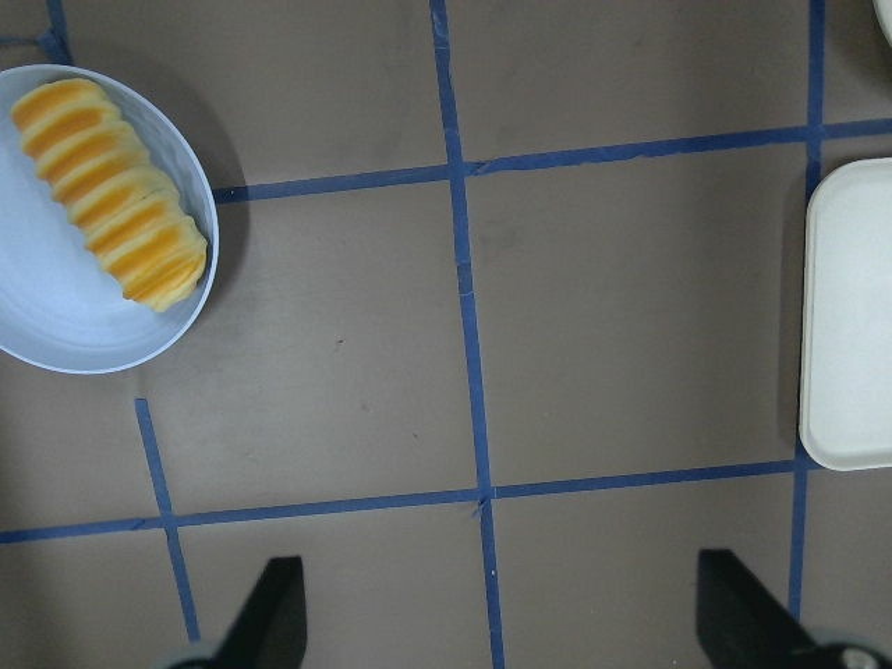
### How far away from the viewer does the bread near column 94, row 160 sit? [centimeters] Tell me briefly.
The camera sees the bread near column 94, row 160 at a depth of 39.0 cm.

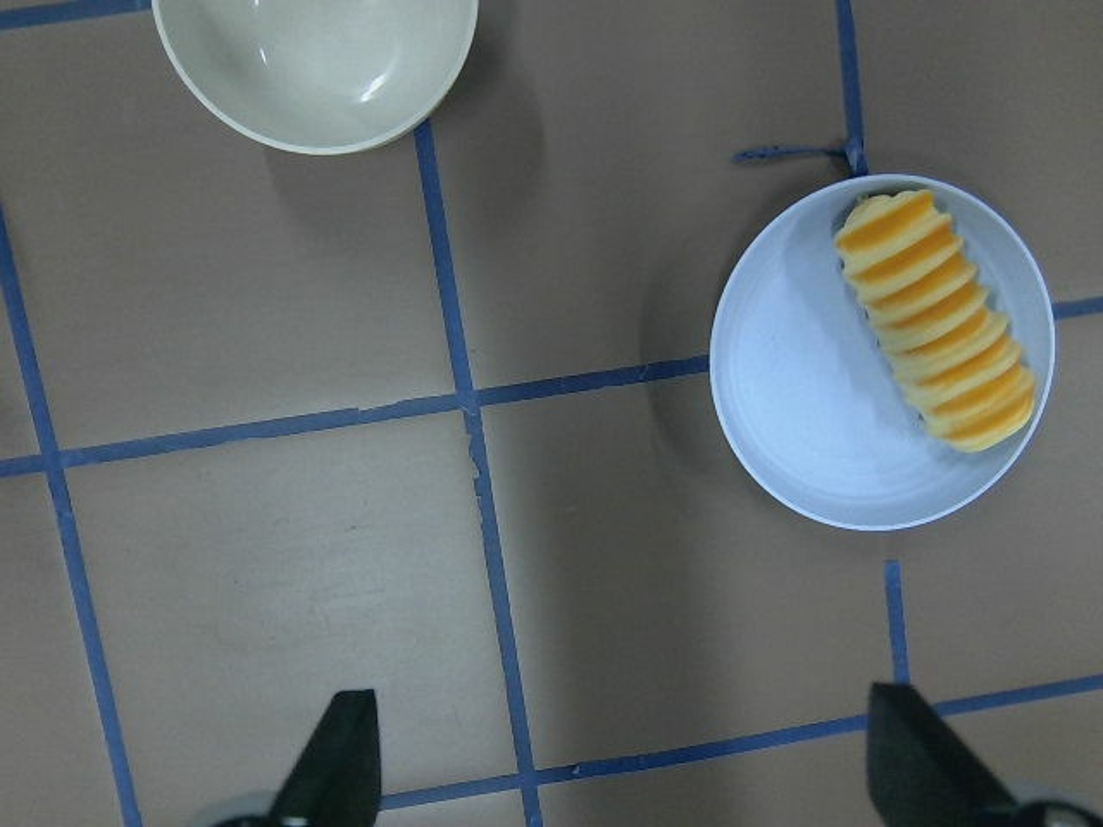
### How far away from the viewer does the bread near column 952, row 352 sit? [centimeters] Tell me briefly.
The camera sees the bread near column 952, row 352 at a depth of 43.2 cm.

